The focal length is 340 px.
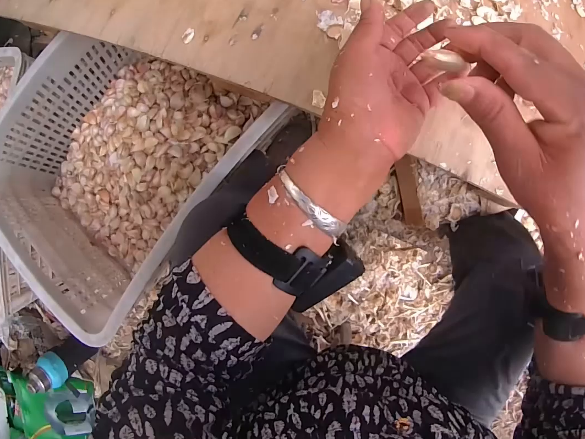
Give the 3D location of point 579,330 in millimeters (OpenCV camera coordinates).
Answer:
(203, 87, 171)

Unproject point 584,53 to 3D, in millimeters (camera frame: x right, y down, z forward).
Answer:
(410, -249, 309)

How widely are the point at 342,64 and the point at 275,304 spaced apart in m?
0.174

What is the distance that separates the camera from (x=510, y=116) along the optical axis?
13.0cm

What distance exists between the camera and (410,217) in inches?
19.84

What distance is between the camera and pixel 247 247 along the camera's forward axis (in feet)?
0.762

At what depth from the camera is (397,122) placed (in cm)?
21.9

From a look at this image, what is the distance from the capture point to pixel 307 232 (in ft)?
0.742

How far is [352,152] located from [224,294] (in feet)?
0.424

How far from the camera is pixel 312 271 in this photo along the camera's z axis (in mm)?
236

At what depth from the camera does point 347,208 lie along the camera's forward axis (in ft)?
0.751

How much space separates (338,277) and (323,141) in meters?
0.115

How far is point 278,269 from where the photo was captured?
23.0cm

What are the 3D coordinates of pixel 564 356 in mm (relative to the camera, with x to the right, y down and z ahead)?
(214, 119, 194)

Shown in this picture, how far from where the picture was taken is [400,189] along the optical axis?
0.495m

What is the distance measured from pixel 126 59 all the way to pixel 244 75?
41.9cm
